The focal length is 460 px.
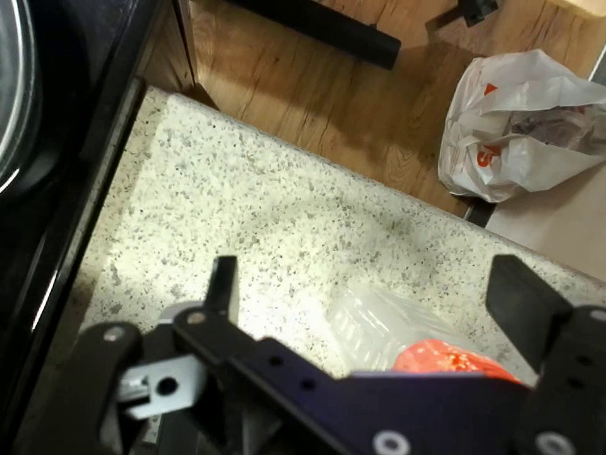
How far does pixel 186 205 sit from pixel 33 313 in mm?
153

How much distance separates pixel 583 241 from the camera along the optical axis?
3.448 ft

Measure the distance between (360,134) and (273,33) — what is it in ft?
1.180

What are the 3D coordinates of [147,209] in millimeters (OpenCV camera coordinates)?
(-141, -16, 412)

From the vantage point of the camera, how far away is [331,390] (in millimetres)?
84

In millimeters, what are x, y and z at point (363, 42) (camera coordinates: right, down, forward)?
(155, -477, 1201)

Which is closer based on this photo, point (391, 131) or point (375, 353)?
point (375, 353)

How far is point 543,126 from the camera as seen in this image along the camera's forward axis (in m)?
1.072

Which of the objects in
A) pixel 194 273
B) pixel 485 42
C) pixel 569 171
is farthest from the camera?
pixel 485 42

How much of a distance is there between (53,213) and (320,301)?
0.256 m

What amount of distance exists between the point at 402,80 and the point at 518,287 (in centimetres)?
125.1

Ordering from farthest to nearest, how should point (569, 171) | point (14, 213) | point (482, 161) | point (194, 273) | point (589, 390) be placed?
point (482, 161), point (569, 171), point (194, 273), point (14, 213), point (589, 390)

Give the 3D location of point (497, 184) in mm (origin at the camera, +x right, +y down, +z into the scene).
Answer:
(469, -103, 1145)

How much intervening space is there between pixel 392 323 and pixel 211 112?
0.783 ft

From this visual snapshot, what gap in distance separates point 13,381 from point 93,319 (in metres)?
0.078

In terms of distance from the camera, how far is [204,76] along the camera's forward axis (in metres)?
1.195

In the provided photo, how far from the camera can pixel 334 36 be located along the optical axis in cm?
119.2

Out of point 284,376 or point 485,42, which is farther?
point 485,42

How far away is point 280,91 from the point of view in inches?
48.82

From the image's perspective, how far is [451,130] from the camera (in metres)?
1.235

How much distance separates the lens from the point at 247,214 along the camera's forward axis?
434mm

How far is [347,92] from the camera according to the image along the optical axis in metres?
1.278

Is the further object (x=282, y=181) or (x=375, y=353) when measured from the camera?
(x=282, y=181)
